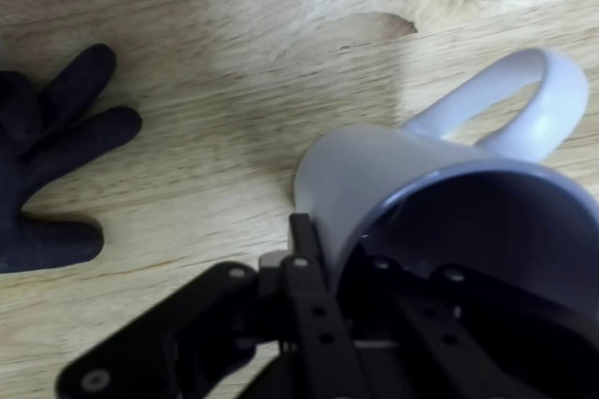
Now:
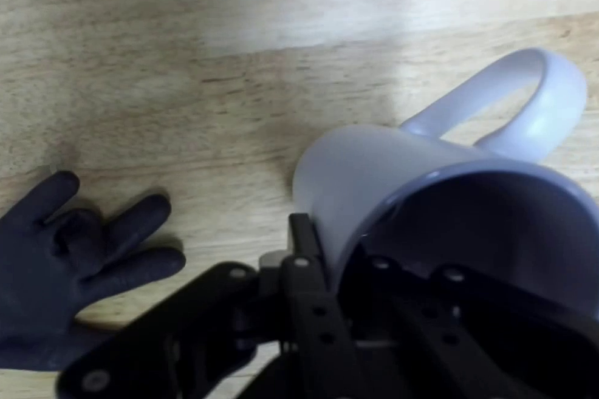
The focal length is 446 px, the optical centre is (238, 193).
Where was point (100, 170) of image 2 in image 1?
[26, 25]
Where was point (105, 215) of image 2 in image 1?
[40, 79]
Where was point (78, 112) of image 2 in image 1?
out of view
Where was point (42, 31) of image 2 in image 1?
out of view
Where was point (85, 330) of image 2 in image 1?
[38, 223]
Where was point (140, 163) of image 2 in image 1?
[72, 10]
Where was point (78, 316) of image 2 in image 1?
[26, 208]
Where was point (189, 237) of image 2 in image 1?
[145, 98]
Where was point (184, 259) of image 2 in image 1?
[140, 122]
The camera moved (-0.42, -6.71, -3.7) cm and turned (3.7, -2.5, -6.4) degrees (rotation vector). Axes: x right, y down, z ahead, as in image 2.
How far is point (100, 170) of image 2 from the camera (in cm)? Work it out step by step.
Match in image 1: (26, 25)
Lens distortion: small
Without the rotation = (26, 25) rotated by (-3.7, 2.5, 6.4) degrees = (71, 39)
Parallax in y = 39 - 170 = -131 px
Pixels from centre = 39 - 193 = -154 px
Depth = (focal length * move down - pixels from centre * move ahead) / parallax = (446 * (-6.71) - (-154) * (-3.7)) / (-131) = (-2992.66 - 569.8) / (-131) = -3562.46 / (-131) = 27.2 cm
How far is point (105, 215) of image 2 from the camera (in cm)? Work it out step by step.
Match in image 1: (40, 79)
Lens distortion: small
Without the rotation = (40, 79) rotated by (-3.7, 2.5, 6.4) degrees = (77, 91)
Parallax in y = 91 - 215 = -124 px
Pixels from centre = 91 - 193 = -102 px
Depth = (focal length * move down - pixels from centre * move ahead) / parallax = (446 * (-6.71) - (-102) * (-3.7)) / (-124) = (-2992.66 - 377.4) / (-124) = -3370.06 / (-124) = 27.2 cm
